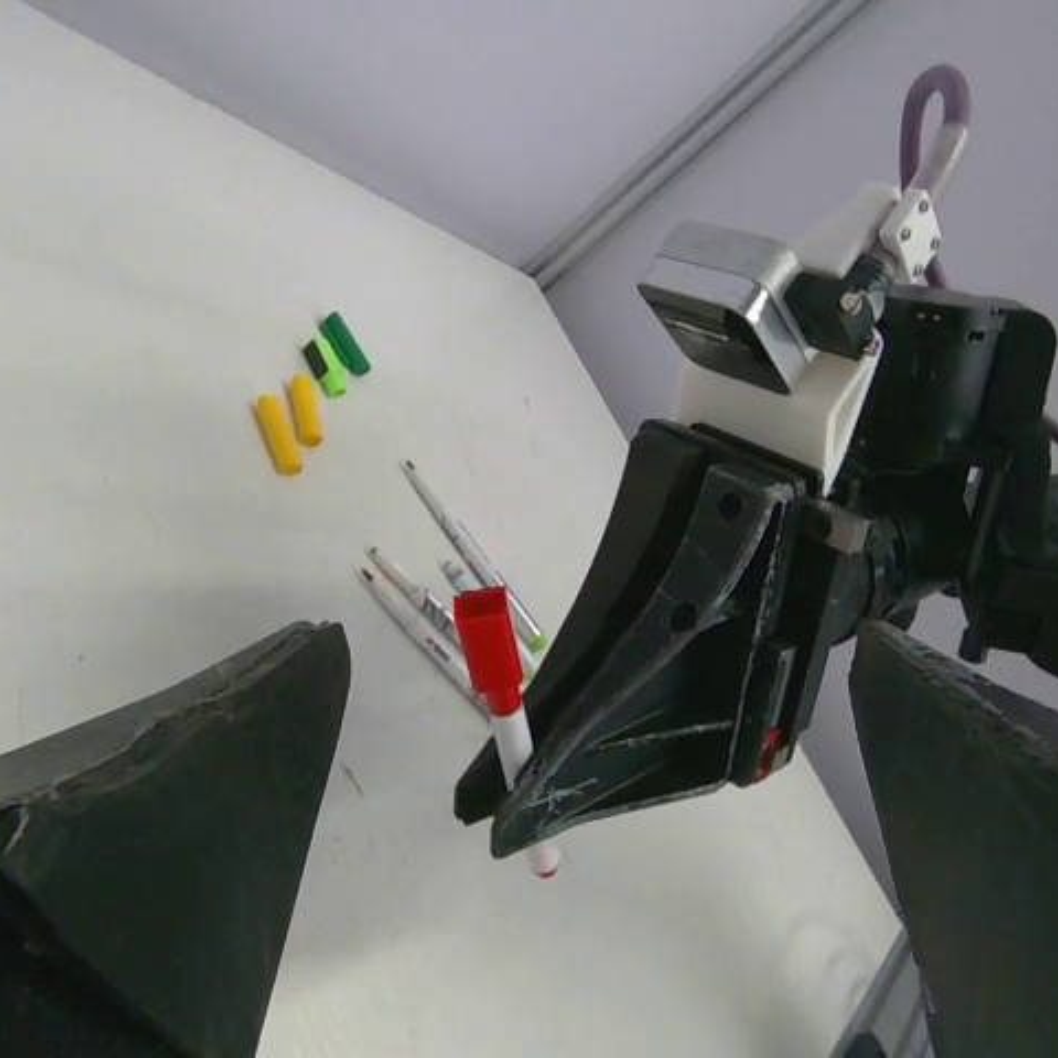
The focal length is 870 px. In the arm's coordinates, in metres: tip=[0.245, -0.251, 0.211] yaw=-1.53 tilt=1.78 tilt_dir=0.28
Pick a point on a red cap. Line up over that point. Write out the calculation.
Red cap: at (483, 611)
Spot straight below the gripper: (35, 1034)
Gap right in the picture ≈ 0.004 m
Gap up in the picture ≈ 0.049 m
Picture right, in the arm's axes = (cos(yaw), sin(yaw)) = (cos(-1.53), sin(-1.53)) = (0.041, -0.999)
Picture up, in the arm's axes = (-sin(yaw), cos(yaw)) = (0.999, 0.041)
Move = gap right × picture right + gap up × picture up = 0.004 × (0.041, -0.999) + 0.049 × (0.999, 0.041) = (0.049, -0.002) m
Target = tip + move = (0.245, -0.251) + (0.049, -0.002) = (0.294, -0.253) m
Distance to move = √(0.049² + (-0.002)²) = 0.049 m
Lined up already (within 0.02 m)? 0.049 ≥ 0.02, so no
